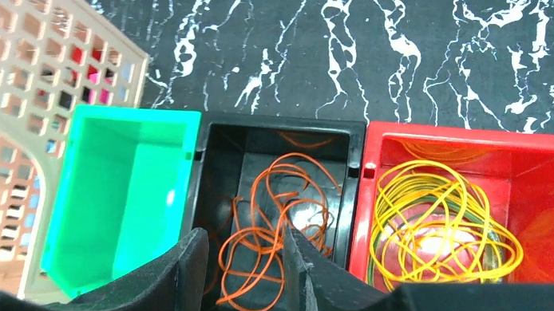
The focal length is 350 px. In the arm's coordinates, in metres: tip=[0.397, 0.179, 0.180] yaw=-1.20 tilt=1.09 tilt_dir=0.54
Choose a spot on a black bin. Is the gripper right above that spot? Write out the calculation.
Black bin: at (243, 141)
Where the gripper would land: (308, 248)
Offset right in the picture ≈ -0.045 m
Offset up in the picture ≈ 0.088 m
Picture right, in the arm's axes = (cos(yaw), sin(yaw)) = (cos(-1.20), sin(-1.20)) = (0.362, -0.932)
Picture up, in the arm's axes = (-sin(yaw), cos(yaw)) = (0.932, 0.362)
Move = offset right · picture right + offset up · picture up = -0.045 · (0.362, -0.932) + 0.088 · (0.932, 0.362) = (0.066, 0.074) m
New position = tip + move = (0.397, 0.179) + (0.066, 0.074) = (0.463, 0.253) m
Distance to move = √(0.066² + 0.074²) = 0.099 m
Lined up (within 0.02 m)? 0.099 ≥ 0.02, so no
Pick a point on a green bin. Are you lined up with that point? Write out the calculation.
Green bin: at (120, 201)
Where the gripper would land: (308, 248)
Offset right in the picture ≈ -0.187 m
Offset up in the picture ≈ 0.050 m
Picture right, in the arm's axes = (cos(yaw), sin(yaw)) = (cos(-1.20), sin(-1.20)) = (0.362, -0.932)
Picture up, in the arm's axes = (-sin(yaw), cos(yaw)) = (0.932, 0.362)
Move = offset right · picture right + offset up · picture up = -0.187 · (0.362, -0.932) + 0.050 · (0.932, 0.362) = (-0.021, 0.192) m
New position = tip + move = (0.397, 0.179) + (-0.021, 0.192) = (0.376, 0.371) m
Distance to move = √((-0.021)² + 0.192²) = 0.193 m
Lined up (within 0.02 m)? 0.193 ≥ 0.02, so no
